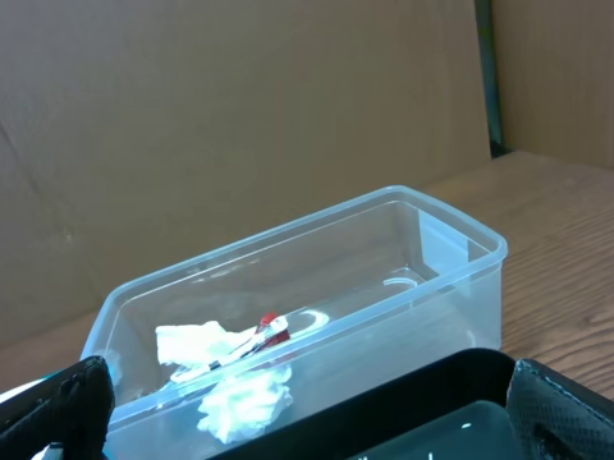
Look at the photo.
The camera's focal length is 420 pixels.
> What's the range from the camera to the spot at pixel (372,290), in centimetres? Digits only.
45.6
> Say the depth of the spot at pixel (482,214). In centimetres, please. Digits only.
54.5
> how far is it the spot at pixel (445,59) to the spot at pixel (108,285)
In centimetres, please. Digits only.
60.4
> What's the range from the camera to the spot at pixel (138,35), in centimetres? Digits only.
50.6
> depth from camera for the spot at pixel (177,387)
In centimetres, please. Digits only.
25.6
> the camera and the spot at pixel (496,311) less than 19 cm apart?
no
